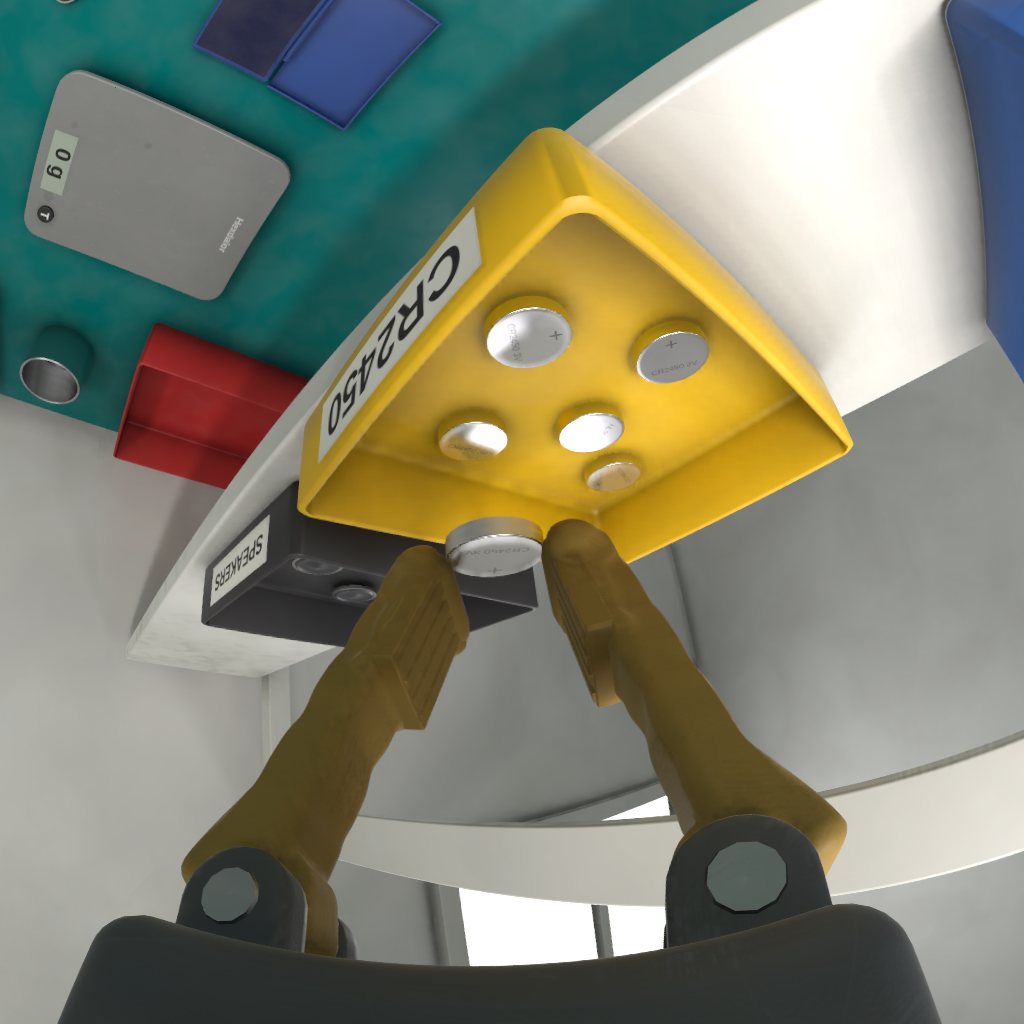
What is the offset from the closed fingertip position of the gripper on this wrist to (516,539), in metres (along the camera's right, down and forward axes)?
(0.003, -0.012, -0.014)

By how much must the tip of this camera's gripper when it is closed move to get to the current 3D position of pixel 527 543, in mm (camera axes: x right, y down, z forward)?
(6, -11, -11)

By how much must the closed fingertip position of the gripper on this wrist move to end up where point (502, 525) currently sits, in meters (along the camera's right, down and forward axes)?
(0.000, -0.015, -0.015)

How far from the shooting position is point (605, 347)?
0.155 metres

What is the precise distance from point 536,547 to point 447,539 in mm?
21

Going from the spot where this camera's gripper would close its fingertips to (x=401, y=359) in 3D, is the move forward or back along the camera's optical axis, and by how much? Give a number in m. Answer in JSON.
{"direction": "back", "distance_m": 0.022}

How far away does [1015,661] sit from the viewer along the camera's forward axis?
922mm

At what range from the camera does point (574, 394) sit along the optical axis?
0.175 metres

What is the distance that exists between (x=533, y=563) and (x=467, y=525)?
23mm

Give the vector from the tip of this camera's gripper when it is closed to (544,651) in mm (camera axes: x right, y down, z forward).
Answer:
(72, 283, 980)

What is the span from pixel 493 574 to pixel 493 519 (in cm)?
2.3

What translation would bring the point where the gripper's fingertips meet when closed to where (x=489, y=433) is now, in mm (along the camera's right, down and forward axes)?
(-6, -45, 45)

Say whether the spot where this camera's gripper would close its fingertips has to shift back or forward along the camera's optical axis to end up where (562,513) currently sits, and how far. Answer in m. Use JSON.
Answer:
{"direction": "forward", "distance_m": 0.109}

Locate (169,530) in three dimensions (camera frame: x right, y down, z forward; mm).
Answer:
(-478, 26, 632)

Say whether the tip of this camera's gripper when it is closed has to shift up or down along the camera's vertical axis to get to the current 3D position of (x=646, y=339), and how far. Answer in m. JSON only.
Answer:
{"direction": "up", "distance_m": 0.070}

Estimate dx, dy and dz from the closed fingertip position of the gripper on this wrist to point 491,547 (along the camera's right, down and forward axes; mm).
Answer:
(-3, -10, -11)

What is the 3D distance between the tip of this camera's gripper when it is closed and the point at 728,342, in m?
0.106

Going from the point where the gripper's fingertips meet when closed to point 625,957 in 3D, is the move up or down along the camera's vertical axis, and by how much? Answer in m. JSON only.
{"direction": "down", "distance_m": 0.020}

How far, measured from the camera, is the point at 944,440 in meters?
1.203

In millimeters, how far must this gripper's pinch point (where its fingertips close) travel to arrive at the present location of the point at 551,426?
77
